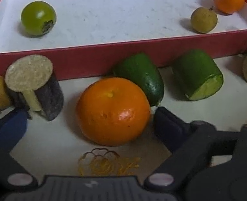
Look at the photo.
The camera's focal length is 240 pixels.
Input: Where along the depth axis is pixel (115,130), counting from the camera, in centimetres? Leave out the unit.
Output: 14.1
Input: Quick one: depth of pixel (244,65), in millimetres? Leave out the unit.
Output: 202
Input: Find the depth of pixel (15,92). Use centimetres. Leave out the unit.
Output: 14.0
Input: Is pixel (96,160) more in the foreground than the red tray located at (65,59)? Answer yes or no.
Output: yes
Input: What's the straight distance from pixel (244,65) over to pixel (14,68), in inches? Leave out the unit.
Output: 7.6
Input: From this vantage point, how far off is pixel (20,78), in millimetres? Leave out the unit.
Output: 146
